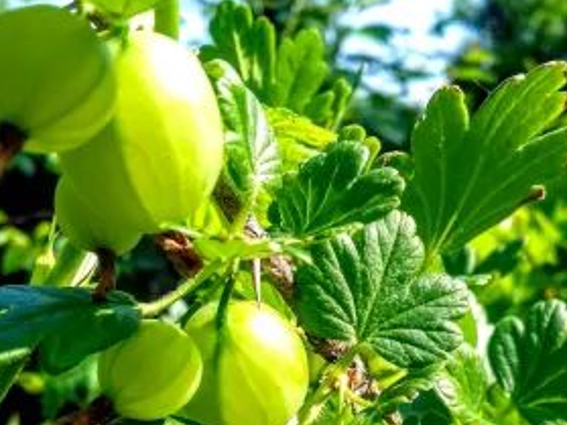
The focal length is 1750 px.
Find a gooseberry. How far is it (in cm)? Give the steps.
Location: (155, 135)
Endpoints: (143, 230), (167, 37)
Apparent size = sqrt((167 - 143)**2 + (230 - 37)**2) = 194 px
Real size ~ 2.2 cm
Distance from the camera = focal length * real size / apparent size = 1750 * 2.2 / 194 = 19.8 cm
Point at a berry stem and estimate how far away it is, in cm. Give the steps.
Location: (179, 291)
Endpoints: (143, 316), (220, 263)
Apparent size = sqrt((220 - 143)**2 + (316 - 263)**2) = 93 px
Real size ~ 1.1 cm
Distance from the camera = focal length * real size / apparent size = 1750 * 1.1 / 93 = 20.7 cm
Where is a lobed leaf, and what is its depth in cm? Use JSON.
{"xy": [486, 155], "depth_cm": 25.5}
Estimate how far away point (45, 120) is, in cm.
18.3
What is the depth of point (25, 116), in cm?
18.3
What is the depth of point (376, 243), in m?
0.243
